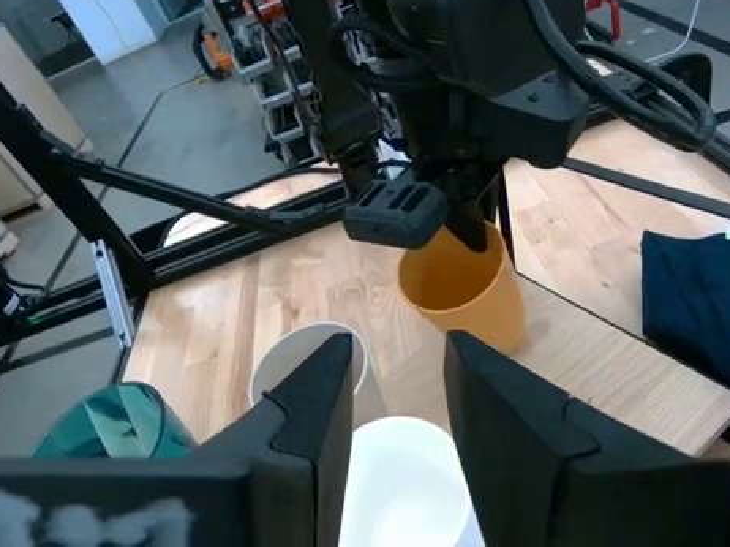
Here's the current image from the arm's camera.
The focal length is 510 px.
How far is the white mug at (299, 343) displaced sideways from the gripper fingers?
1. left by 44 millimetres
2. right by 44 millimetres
1

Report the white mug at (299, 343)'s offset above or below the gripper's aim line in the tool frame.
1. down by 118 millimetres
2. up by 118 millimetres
1

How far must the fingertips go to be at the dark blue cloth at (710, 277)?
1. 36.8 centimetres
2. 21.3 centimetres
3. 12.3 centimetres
1

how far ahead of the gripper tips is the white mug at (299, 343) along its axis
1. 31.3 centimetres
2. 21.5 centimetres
2

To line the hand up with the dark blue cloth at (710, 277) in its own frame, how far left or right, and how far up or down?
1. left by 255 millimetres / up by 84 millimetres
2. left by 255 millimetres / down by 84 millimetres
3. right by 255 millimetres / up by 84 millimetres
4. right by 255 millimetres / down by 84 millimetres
4

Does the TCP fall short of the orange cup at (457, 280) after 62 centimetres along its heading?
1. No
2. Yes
1

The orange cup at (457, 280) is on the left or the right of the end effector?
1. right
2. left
1

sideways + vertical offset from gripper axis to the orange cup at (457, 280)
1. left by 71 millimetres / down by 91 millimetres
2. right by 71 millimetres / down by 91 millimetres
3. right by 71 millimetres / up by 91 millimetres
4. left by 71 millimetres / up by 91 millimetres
2

